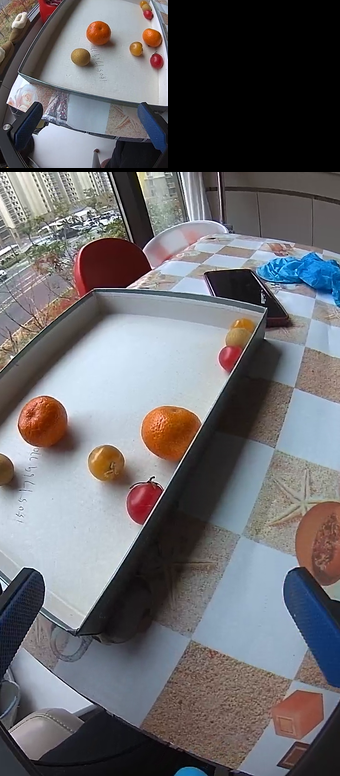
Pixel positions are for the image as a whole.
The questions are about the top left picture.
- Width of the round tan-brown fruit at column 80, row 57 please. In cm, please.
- approx. 2.7 cm
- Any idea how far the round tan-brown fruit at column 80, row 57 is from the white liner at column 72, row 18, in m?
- approx. 0.119 m
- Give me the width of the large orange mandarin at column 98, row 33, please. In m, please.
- approx. 0.038 m
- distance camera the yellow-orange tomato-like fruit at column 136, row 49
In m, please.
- approx. 0.168 m
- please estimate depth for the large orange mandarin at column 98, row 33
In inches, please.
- approx. 6.4 in
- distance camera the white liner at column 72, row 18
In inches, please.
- approx. 8.8 in
